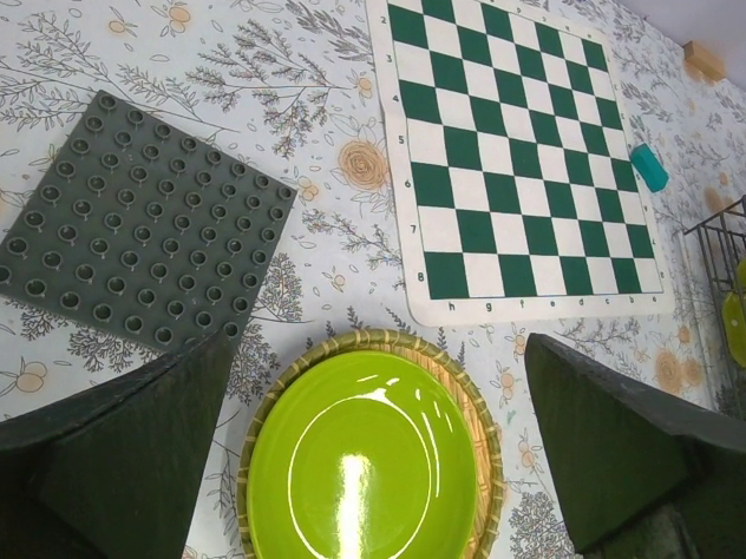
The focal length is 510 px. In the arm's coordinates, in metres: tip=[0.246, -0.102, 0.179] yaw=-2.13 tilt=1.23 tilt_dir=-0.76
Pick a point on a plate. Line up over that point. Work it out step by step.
Plate: at (362, 461)
Where the gripper would land: (232, 391)
Error right in the image ≈ 0.079 m
Error up in the image ≈ -0.039 m
Image right, in the arm's axes = (cos(yaw), sin(yaw)) = (cos(-2.13), sin(-2.13)) = (-0.531, -0.848)
Image up, in the arm's axes = (-sin(yaw), cos(yaw)) = (0.848, -0.531)
Move = error right · image right + error up · image up = 0.079 · (-0.531, -0.848) + (-0.039) · (0.848, -0.531) = (-0.075, -0.046) m
New position = tip + move = (0.246, -0.102) + (-0.075, -0.046) = (0.171, -0.148) m
Length of the move = √((-0.075)² + (-0.046)²) = 0.088 m
Lined up before moving (within 0.02 m)? 0.088 ≥ 0.02, so no
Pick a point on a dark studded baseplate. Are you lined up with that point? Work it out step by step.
Dark studded baseplate: at (137, 249)
Where the gripper would land: (232, 391)
Error right in the image ≈ -0.060 m
Error up in the image ≈ 0.072 m
Image right, in the arm's axes = (cos(yaw), sin(yaw)) = (cos(-2.13), sin(-2.13)) = (-0.531, -0.848)
Image up, in the arm's axes = (-sin(yaw), cos(yaw)) = (0.848, -0.531)
Move = error right · image right + error up · image up = -0.060 · (-0.531, -0.848) + 0.072 · (0.848, -0.531) = (0.093, 0.013) m
New position = tip + move = (0.246, -0.102) + (0.093, 0.013) = (0.339, -0.089) m
Length of the move = √(0.093² + 0.013²) = 0.094 m
Lined up (within 0.02 m)? 0.094 ≥ 0.02, so no
